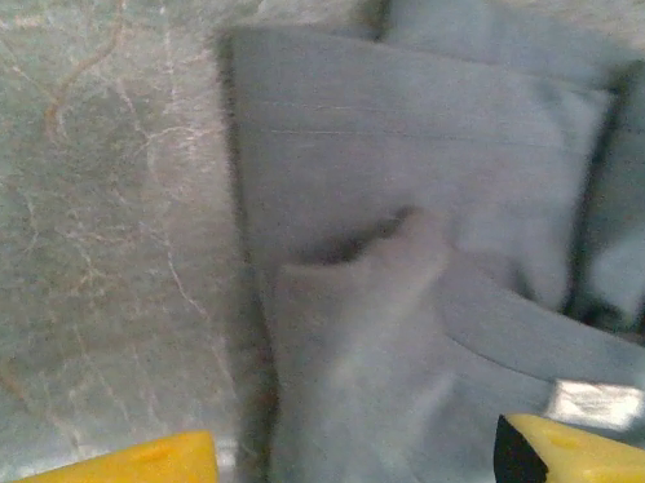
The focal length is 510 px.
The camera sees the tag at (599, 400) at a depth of 16 centimetres.
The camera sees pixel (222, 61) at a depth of 12 centimetres.
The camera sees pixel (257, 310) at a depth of 14 centimetres.
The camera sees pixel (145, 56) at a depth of 12 centimetres.
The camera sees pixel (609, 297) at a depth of 17 centimetres.
